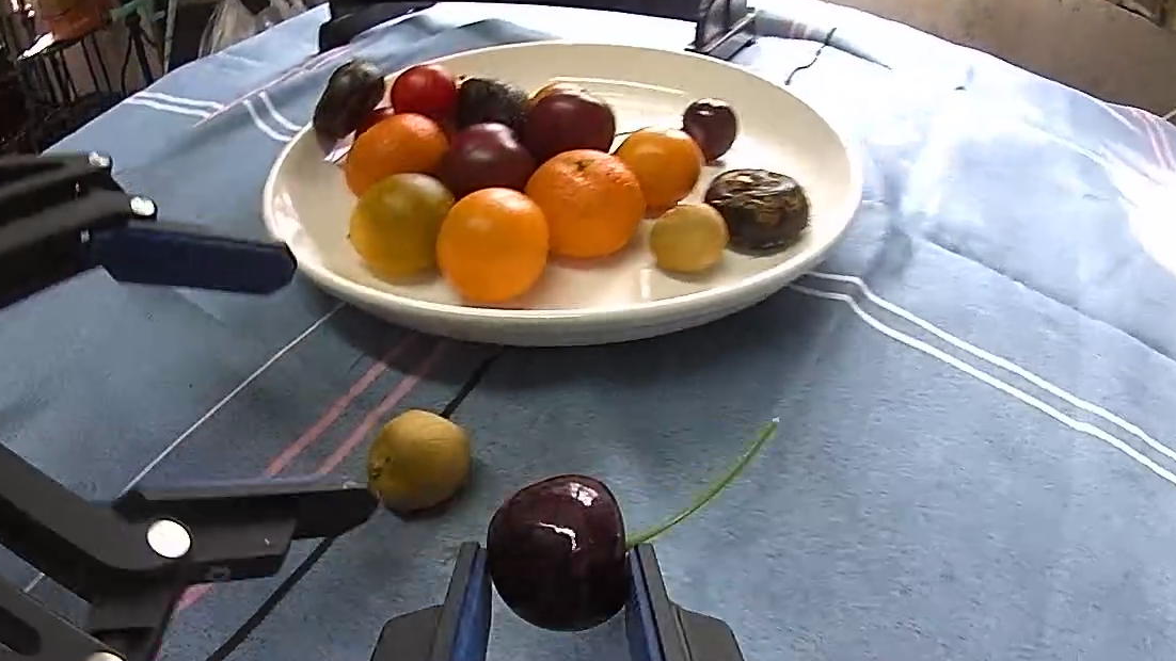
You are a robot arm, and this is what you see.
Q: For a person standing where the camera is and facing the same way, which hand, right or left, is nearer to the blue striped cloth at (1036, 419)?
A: right
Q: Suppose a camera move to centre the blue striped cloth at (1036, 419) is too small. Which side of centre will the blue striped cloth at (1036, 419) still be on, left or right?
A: right
